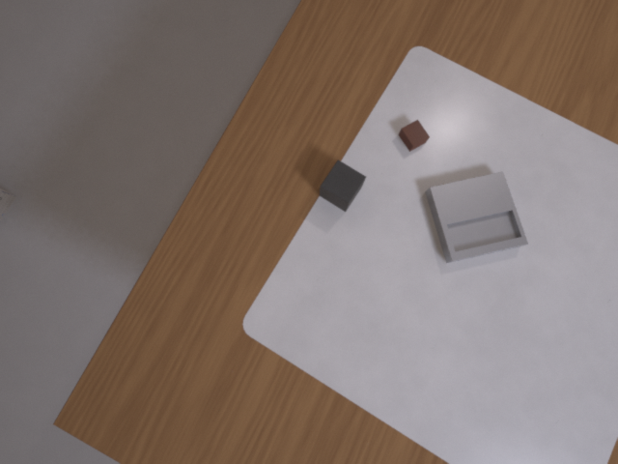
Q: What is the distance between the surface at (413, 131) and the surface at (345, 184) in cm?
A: 12.5
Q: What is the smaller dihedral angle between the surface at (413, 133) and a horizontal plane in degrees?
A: 0
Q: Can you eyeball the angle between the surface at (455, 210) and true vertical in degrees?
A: 90
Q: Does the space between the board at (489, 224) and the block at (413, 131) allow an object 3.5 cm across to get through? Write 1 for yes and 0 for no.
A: 1
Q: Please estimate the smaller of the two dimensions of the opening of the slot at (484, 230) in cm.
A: 3.5
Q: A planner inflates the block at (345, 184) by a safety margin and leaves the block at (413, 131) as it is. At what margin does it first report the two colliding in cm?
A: 8.3
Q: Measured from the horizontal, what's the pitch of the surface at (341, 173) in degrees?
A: 0
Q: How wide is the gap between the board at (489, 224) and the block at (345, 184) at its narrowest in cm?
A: 8.3
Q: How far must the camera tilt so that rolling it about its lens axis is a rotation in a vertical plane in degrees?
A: 78
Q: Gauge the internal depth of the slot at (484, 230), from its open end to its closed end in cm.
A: 0.7
